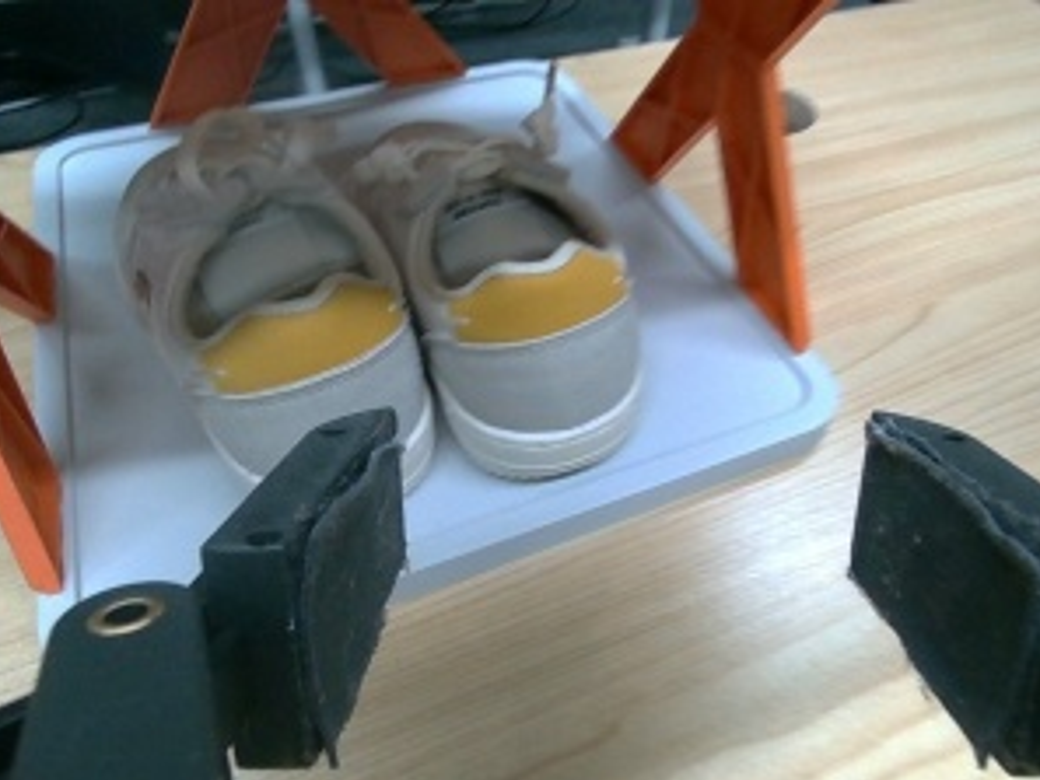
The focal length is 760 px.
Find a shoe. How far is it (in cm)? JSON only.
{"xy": [253, 260], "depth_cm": 20.2}
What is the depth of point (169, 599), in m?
0.062
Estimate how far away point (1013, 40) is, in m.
0.451
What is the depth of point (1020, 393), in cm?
26.9
